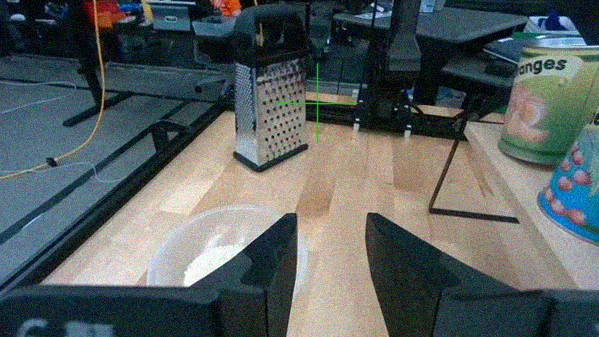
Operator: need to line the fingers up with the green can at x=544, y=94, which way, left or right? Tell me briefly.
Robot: Right, judging by the image.
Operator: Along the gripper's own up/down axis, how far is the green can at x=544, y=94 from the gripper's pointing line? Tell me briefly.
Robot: Approximately 3.1 cm up.
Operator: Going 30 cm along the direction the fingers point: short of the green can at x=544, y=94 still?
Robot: No.
